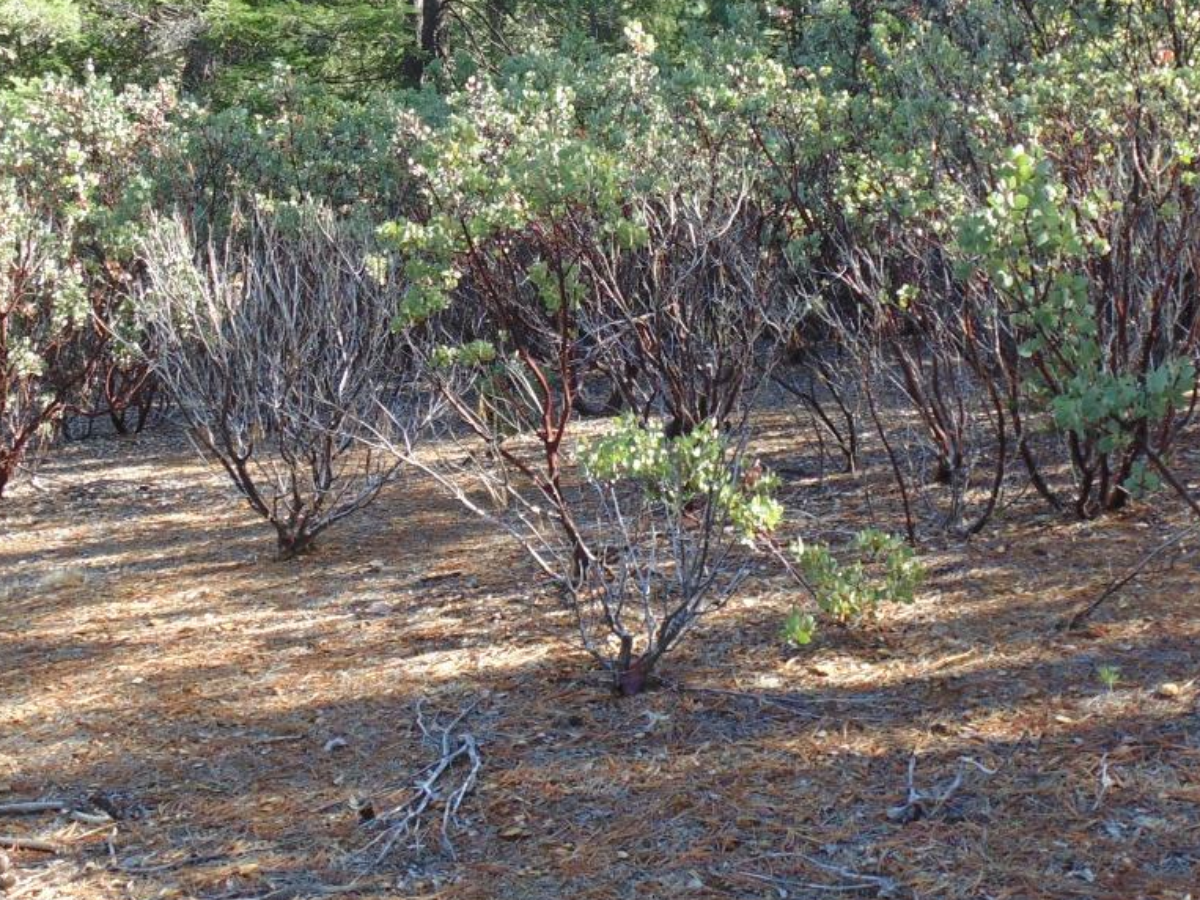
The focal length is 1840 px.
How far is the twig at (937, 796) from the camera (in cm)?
469.0
